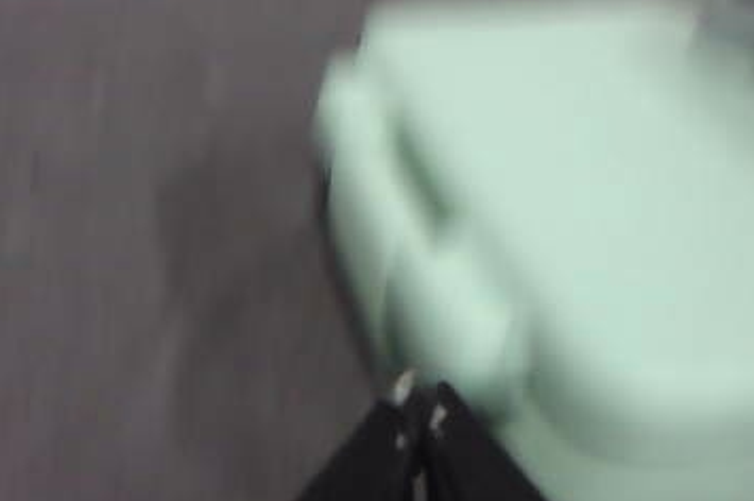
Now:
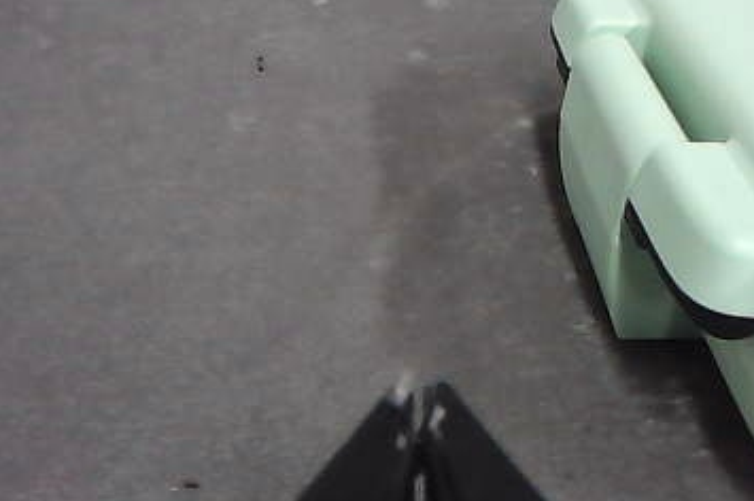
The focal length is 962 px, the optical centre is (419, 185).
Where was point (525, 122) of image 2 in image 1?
[301, 205]
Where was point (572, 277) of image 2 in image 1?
[354, 358]
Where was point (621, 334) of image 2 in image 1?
hidden
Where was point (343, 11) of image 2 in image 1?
[118, 104]
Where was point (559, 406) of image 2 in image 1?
hidden
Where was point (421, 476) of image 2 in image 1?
on the gripper
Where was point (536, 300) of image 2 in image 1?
[319, 381]
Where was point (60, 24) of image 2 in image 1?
out of view
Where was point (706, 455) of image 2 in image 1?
out of view
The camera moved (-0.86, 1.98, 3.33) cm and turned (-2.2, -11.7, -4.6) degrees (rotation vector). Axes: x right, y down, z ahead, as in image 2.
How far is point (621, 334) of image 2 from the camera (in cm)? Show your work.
Same point in image 1: hidden, so can't triangulate
Estimated depth ≈ 30.5 cm
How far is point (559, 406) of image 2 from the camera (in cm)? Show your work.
Same point in image 1: hidden, so can't triangulate
Estimated depth ≈ 28.6 cm
